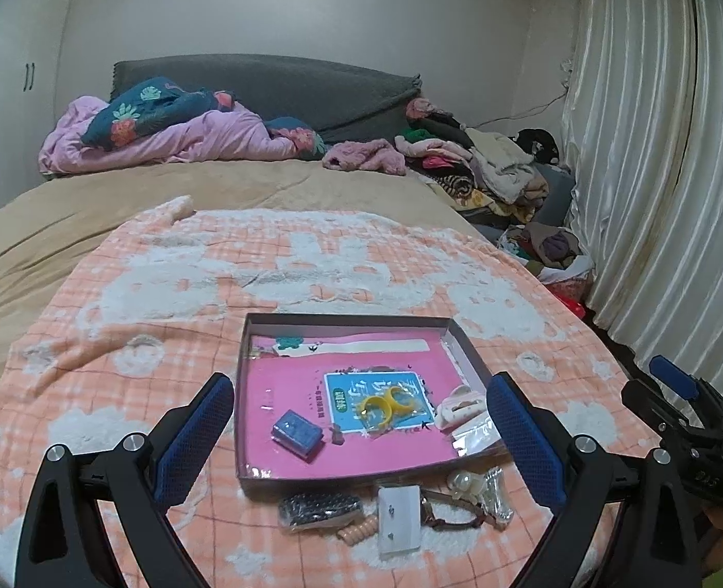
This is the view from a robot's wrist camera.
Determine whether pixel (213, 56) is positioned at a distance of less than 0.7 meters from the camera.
Nope.

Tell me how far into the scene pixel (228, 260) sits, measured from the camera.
554 millimeters.

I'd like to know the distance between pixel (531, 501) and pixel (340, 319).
343 millimeters.

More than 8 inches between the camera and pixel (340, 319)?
Yep.

